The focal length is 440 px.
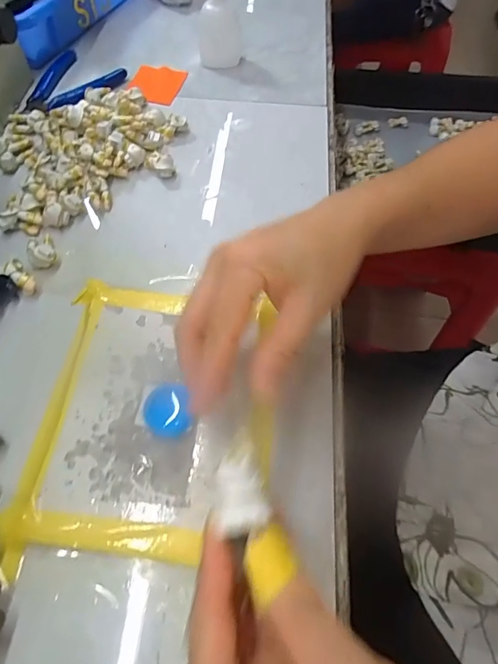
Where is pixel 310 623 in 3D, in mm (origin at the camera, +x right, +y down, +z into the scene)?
(19, 93, 172)

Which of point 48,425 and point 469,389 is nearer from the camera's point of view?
point 48,425

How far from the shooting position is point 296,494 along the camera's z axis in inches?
10.24

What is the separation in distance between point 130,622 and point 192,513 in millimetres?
51

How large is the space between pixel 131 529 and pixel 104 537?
0.046ft

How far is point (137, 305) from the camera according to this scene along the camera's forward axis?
30.1 cm

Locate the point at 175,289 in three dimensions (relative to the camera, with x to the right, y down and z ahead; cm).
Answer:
(-5.4, -3.4, 31.3)

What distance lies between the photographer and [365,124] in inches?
28.49

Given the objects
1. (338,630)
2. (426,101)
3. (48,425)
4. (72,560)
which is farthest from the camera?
(426,101)

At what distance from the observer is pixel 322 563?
0.248 metres

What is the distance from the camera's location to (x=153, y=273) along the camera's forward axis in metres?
0.321

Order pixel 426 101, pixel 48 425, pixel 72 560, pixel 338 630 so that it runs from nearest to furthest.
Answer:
pixel 338 630, pixel 72 560, pixel 48 425, pixel 426 101

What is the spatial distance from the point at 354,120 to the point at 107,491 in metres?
0.708

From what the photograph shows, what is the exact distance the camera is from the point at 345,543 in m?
0.261

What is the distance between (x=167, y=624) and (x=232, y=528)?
89 mm

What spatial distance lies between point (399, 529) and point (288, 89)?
0.387 metres

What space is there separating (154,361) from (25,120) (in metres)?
0.275

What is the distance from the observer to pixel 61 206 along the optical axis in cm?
32.2

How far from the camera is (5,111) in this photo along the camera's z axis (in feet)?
1.236

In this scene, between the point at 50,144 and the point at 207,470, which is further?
the point at 50,144

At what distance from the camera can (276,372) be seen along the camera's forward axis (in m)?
0.216

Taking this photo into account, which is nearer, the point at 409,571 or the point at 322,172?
the point at 409,571

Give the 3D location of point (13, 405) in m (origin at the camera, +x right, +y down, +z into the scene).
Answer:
(-0.147, 0.042, 0.283)
